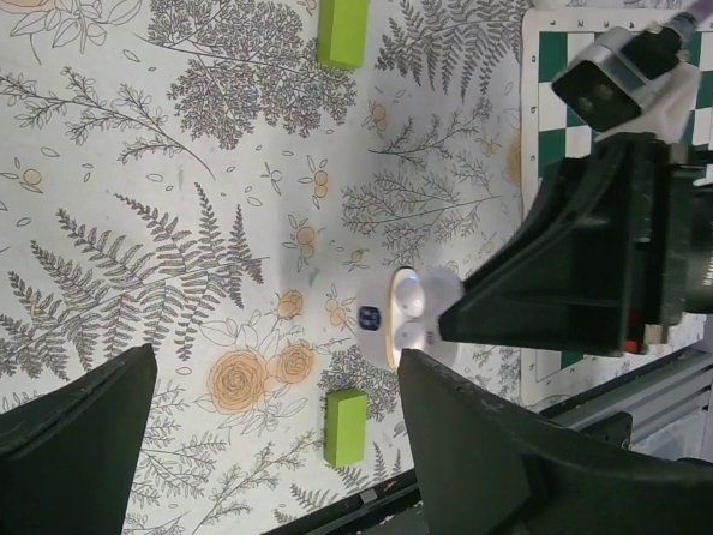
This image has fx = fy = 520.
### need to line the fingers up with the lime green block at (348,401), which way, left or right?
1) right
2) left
1

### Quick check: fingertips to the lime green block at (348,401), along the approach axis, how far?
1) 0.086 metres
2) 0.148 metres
1

